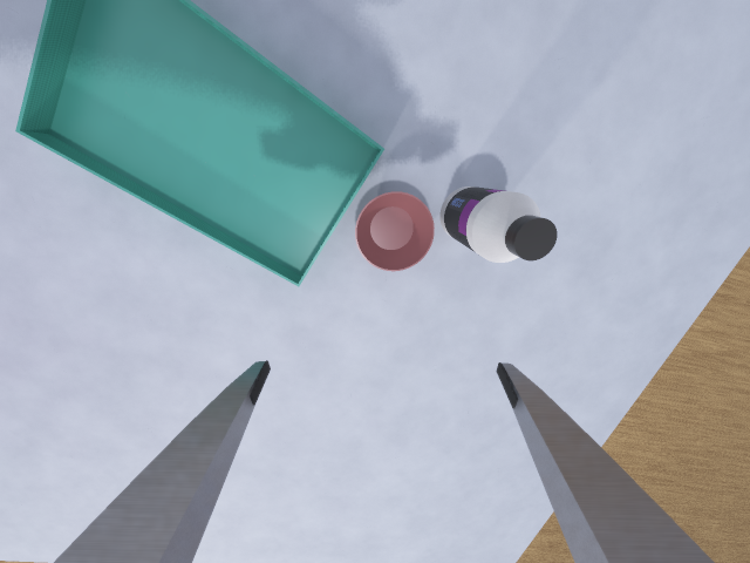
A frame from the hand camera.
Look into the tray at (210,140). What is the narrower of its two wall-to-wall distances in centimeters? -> About 15.6 centimeters
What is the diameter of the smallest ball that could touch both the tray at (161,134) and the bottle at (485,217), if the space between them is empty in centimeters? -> About 8.4 centimeters
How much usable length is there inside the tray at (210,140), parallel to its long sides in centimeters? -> About 25.4 centimeters
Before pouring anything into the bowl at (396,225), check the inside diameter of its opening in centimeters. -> About 7.8 centimeters
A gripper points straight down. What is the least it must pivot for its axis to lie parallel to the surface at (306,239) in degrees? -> About 90 deg
